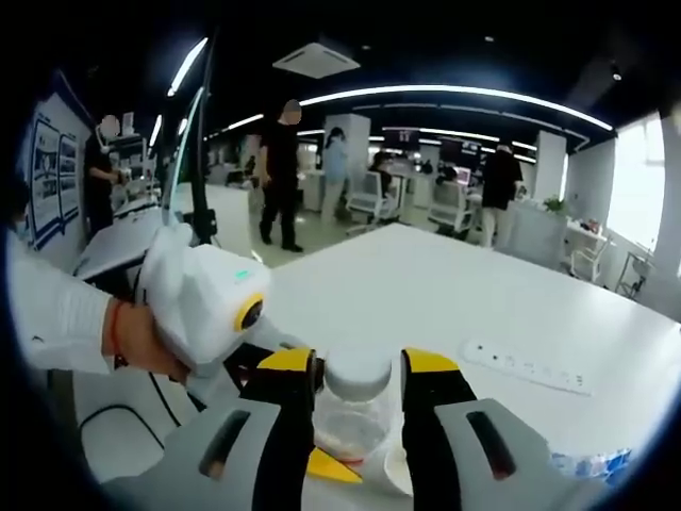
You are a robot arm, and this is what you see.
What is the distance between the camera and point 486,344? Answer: Maybe 31.3 cm.
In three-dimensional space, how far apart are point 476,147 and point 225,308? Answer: The distance is about 343.3 cm.
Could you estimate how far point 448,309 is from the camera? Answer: I'd estimate 41.6 cm.
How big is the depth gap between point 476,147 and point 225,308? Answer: Point 476,147 is 252.9 cm farther back.
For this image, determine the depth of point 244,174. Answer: Approximately 438.6 cm.
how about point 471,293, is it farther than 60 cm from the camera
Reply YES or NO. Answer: NO
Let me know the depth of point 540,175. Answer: It's about 368.2 cm away.
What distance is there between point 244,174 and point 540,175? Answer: I'd say 677.9 cm.
